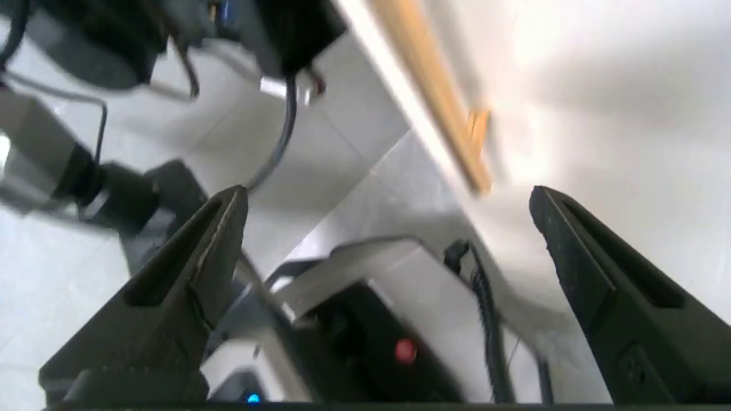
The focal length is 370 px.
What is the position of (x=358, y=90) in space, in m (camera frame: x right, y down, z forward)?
(-0.008, -0.249, 0.817)

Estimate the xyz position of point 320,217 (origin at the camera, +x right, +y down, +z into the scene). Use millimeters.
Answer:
(-111, 36, 1010)

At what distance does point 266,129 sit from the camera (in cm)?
76.9

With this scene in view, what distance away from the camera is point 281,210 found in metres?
0.93

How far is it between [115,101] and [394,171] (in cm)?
59.8

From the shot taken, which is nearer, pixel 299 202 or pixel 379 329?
pixel 379 329

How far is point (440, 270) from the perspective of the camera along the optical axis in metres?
0.64

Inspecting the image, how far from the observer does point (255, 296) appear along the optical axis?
448 millimetres

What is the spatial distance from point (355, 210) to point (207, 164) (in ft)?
1.24

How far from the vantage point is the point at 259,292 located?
1.485 feet

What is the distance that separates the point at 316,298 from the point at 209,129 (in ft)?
1.24

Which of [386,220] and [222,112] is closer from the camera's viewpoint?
[222,112]

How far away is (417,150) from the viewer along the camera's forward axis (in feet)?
3.08

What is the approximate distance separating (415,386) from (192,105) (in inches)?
24.28

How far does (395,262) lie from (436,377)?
0.645 feet

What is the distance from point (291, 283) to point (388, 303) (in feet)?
0.65

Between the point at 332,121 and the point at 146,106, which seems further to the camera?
the point at 332,121

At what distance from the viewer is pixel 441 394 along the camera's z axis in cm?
58.7

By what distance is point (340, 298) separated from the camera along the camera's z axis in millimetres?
662

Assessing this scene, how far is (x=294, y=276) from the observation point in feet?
2.40

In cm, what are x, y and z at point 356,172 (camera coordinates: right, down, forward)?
(-1.2, -8.1, 97.1)
